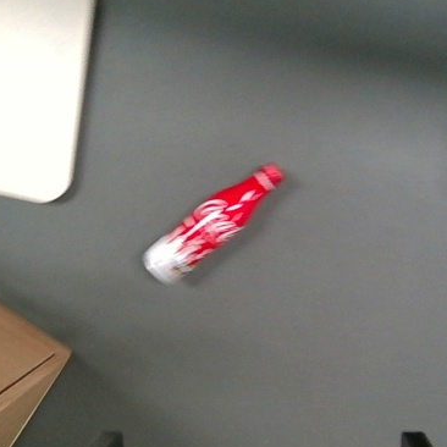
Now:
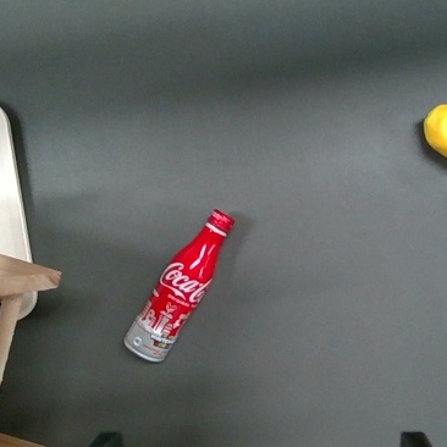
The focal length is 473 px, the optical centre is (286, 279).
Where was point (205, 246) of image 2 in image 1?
[249, 192]
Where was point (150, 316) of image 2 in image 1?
[176, 242]
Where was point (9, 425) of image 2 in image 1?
[6, 296]
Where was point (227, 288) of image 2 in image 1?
[254, 237]
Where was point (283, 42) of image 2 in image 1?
[387, 24]
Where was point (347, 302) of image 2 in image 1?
[357, 285]
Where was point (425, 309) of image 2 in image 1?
[422, 314]
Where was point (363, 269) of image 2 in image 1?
[381, 260]
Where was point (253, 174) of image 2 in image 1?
[314, 139]
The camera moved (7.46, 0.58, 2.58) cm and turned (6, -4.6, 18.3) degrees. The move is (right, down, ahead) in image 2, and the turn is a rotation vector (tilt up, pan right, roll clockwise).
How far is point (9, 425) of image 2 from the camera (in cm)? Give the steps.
Match in image 1: (6, 296)
Lens distortion: small
With the camera's turn undone = (6, 296) rotated by (-6, 4.6, -18.3) degrees = (76, 423)
Shift in x = 76 - 9 = 67 px
Pixels from centre = 76 - 286 = -210 px
Depth = (focal length * move right - pixels from centre * move ahead) / shift = (473 * 7.46 - (-210) * 2.58) / 67 = (3528.58 - (-541.8)) / 67 = 4070.38 / 67 = 60.8 cm
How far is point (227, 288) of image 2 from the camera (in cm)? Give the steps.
Match in image 1: (254, 237)
Lens distortion: small
With the camera's turn undone = (254, 237) rotated by (-6, 4.6, -18.3) degrees = (288, 292)
Shift in x = 288 - 227 = 61 px
Pixels from centre = 288 - 286 = 2 px
Depth = (focal length * move right - pixels from centre * move ahead) / shift = (473 * 7.46 - 2 * 2.58) / 61 = (3528.58 - 5.16) / 61 = 3523.42 / 61 = 57.8 cm
